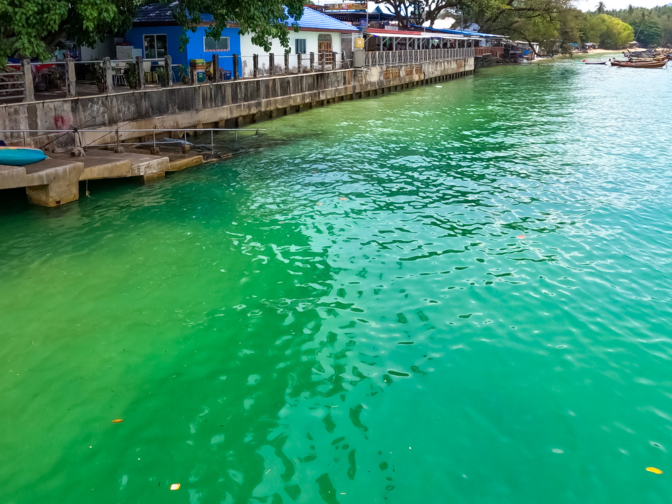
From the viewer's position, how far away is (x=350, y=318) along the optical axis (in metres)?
8.83

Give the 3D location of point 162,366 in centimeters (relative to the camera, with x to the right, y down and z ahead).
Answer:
(-222, 147, 758)

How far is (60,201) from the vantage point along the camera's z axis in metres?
13.7

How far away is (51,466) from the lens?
19.3ft

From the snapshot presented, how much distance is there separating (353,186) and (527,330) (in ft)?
27.7

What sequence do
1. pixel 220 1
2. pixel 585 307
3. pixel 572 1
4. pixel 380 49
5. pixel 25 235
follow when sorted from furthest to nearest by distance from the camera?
pixel 572 1 → pixel 380 49 → pixel 220 1 → pixel 25 235 → pixel 585 307

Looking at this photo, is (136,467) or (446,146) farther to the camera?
(446,146)

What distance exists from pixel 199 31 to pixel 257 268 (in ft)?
74.5

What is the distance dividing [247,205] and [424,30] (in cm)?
5552

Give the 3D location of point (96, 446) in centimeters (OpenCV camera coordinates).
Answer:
(-249, 202, 616)

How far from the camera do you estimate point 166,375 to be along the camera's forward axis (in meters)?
7.39

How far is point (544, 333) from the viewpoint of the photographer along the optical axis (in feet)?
27.6

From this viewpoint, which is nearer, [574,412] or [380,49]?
[574,412]

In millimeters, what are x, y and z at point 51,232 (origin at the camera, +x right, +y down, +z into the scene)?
(-5892, -399, 12187)

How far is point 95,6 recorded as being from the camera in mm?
14662

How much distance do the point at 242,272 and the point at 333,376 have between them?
12.1 feet

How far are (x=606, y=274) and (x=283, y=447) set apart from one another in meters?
6.88

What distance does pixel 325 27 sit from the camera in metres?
39.5

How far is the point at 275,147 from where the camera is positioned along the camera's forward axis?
21.4 meters

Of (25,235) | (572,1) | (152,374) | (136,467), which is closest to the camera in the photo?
(136,467)

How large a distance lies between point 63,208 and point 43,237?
6.23 ft

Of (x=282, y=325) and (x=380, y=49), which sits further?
(x=380, y=49)

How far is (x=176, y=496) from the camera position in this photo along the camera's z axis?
5.52m
